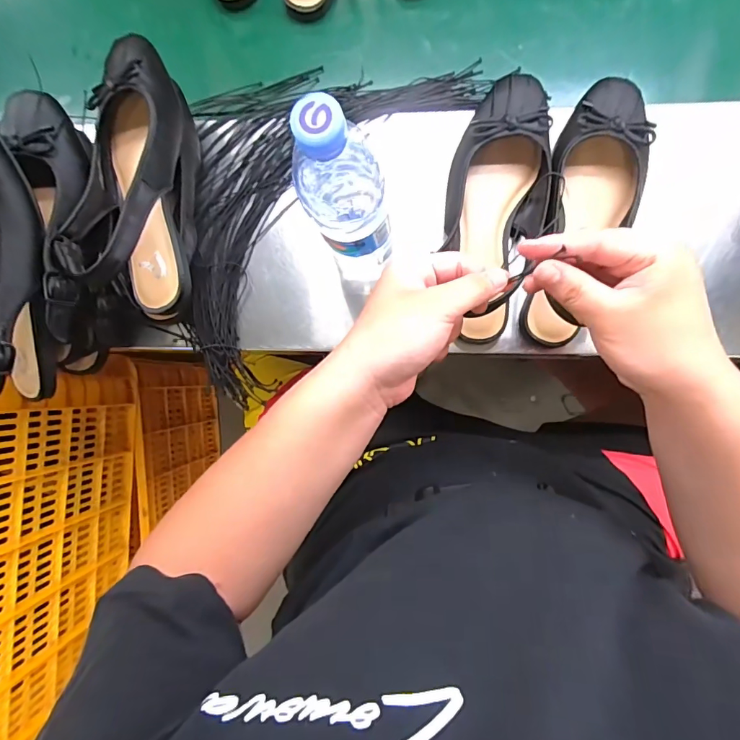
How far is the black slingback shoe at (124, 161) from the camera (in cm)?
37.9
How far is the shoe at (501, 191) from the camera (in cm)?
40.4
